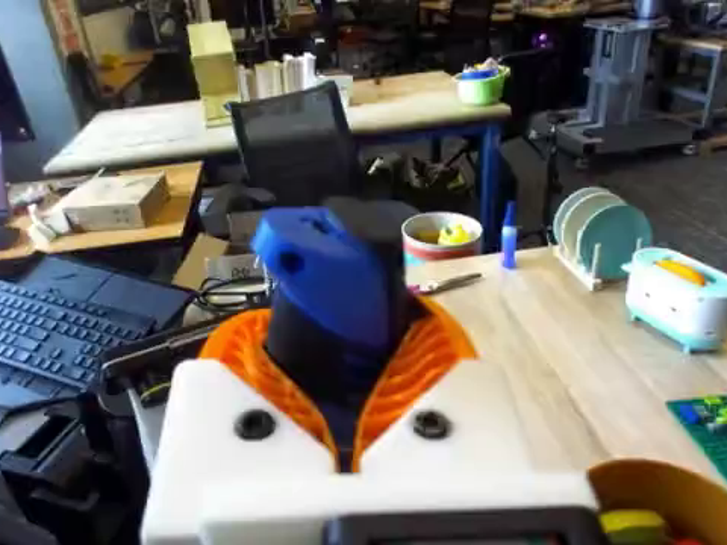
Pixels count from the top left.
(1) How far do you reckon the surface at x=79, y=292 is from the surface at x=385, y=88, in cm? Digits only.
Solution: 177.9
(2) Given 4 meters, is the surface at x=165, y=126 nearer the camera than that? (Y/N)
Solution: Y
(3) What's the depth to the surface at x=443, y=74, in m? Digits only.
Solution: 2.486
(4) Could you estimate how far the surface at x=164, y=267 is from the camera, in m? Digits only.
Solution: 1.305
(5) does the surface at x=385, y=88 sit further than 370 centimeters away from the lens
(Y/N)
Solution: N
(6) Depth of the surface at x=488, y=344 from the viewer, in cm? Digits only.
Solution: 79.4
